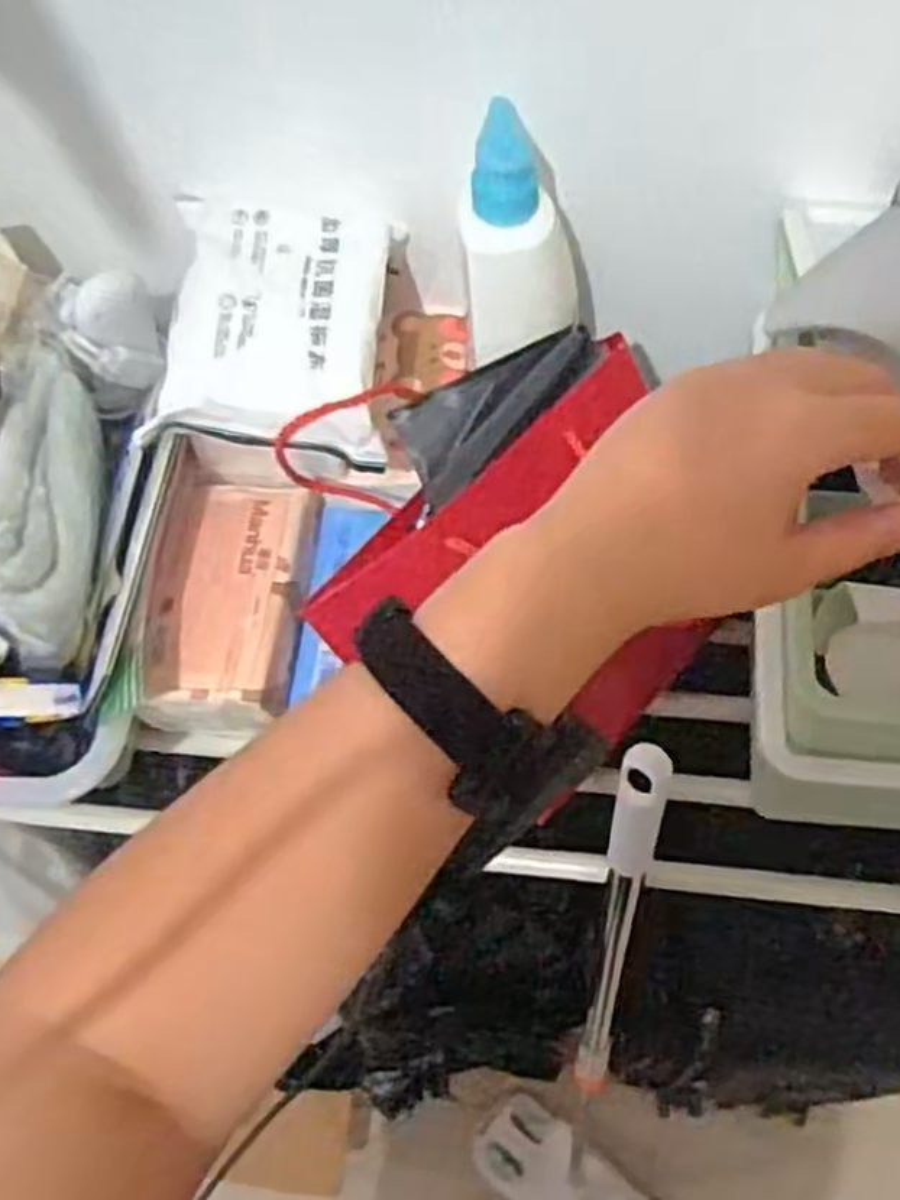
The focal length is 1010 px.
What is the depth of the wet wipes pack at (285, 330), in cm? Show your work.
Endpoints: (294, 206), (264, 439)
Real size ≈ 13.4 cm
Apparent size = √((294 − 264)² + (439 − 206)²) = 235 px
Depth = focal length × real size ÷ apparent size = 1010 × 13.4 ÷ 235 = 57.6 cm
